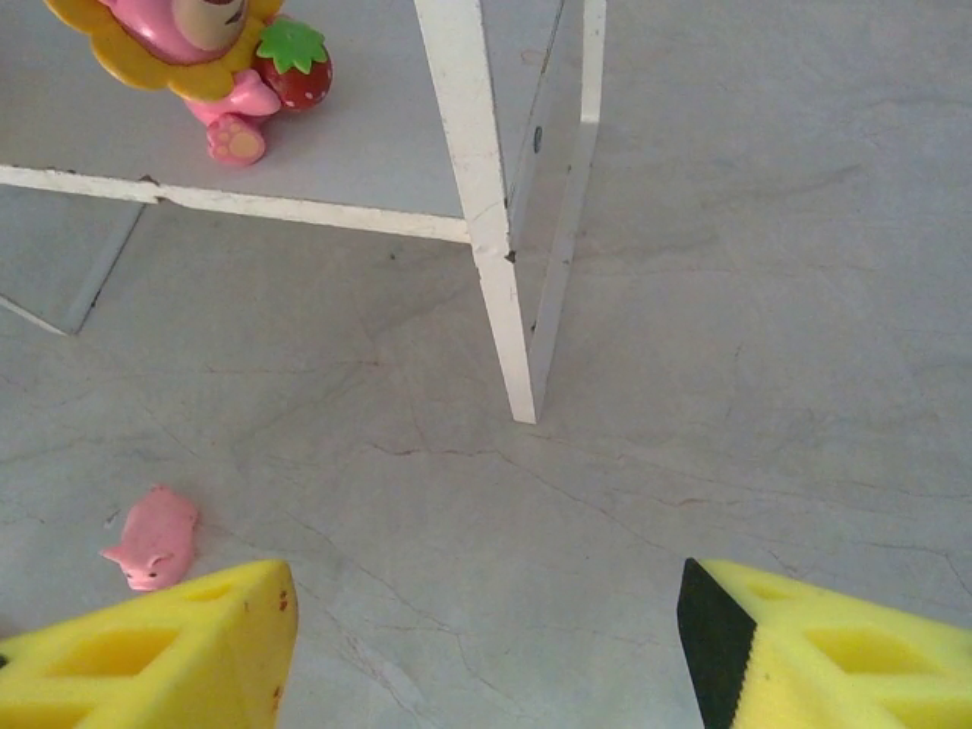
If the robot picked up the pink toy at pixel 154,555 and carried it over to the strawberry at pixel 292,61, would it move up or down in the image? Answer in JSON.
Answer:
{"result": "up"}
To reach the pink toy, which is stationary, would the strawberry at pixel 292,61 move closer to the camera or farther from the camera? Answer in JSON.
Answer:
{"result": "farther"}
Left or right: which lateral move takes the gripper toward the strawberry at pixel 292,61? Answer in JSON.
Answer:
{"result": "left"}
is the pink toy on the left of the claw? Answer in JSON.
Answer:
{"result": true}
